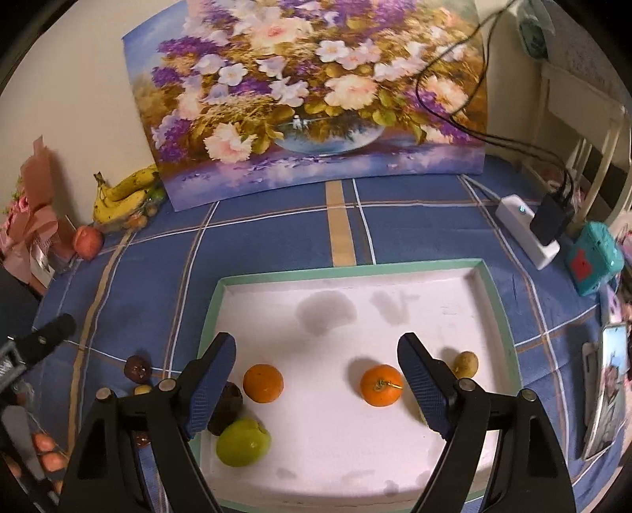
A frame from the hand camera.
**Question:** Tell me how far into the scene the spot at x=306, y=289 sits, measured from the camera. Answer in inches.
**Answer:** 10.2 in

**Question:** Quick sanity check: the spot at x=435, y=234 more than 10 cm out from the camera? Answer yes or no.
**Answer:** Yes

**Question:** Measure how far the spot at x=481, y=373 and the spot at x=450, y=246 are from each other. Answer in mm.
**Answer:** 157 mm

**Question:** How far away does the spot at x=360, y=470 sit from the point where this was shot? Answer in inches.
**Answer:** 5.9 in

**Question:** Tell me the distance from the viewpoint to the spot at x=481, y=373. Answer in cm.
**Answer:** 17.6 cm

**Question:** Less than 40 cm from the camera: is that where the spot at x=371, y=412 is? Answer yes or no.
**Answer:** Yes

